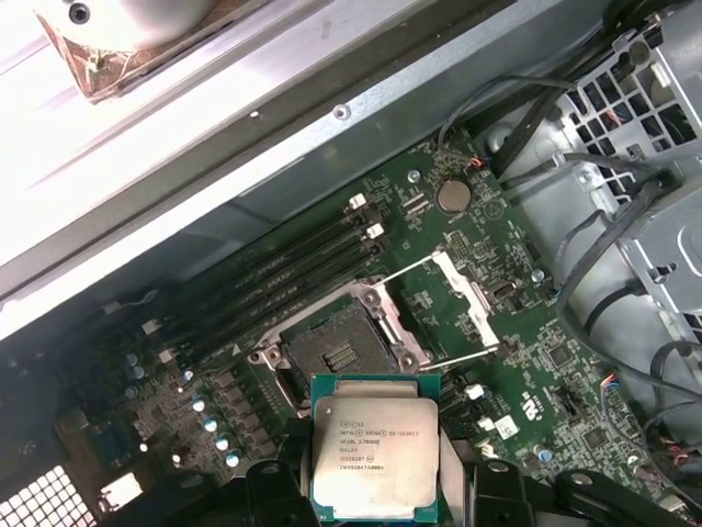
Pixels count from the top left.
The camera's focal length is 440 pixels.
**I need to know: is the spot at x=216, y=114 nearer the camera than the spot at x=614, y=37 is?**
no

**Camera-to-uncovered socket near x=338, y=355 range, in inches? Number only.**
11.0

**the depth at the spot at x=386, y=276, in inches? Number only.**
11.0

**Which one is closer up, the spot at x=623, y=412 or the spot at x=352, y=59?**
spot at x=352, y=59

